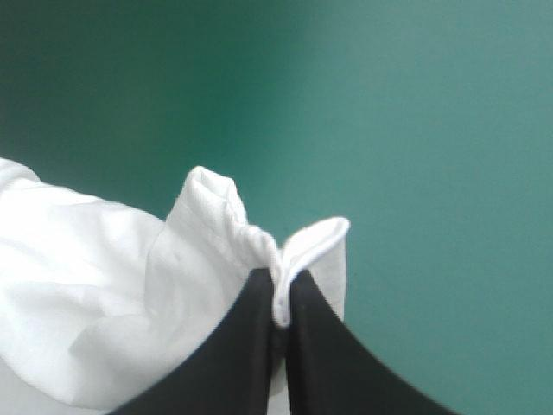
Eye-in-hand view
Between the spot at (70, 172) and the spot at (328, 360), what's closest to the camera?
The spot at (328, 360).
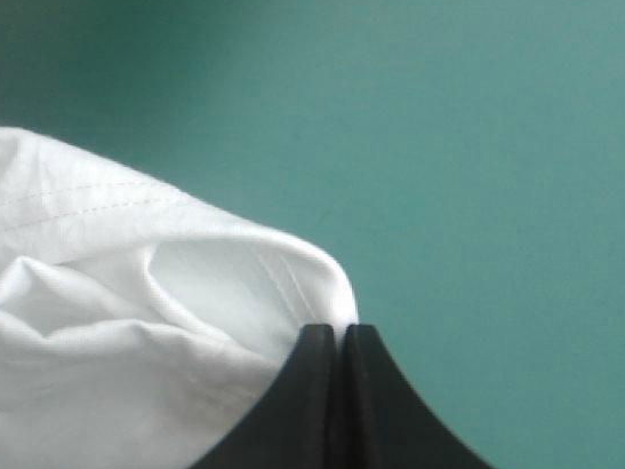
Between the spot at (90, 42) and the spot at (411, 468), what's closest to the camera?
The spot at (411, 468).
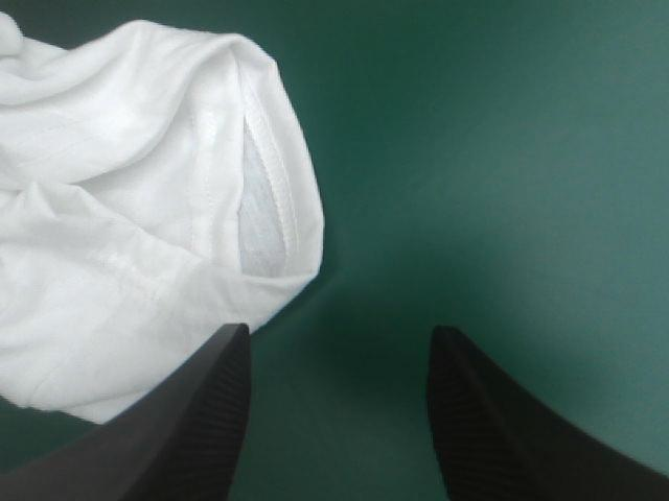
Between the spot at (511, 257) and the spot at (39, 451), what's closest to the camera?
The spot at (511, 257).
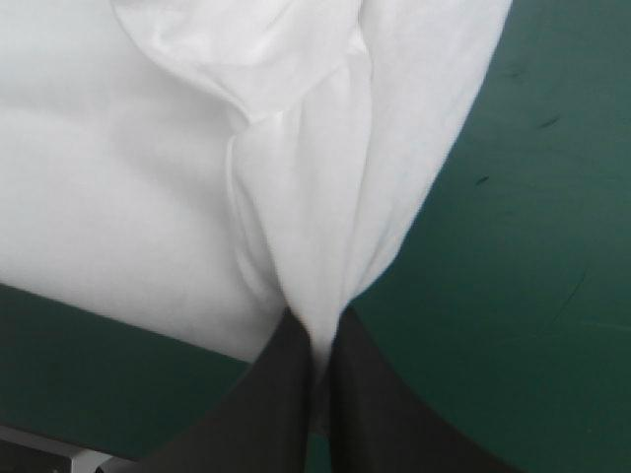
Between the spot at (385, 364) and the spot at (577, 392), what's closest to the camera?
The spot at (385, 364).
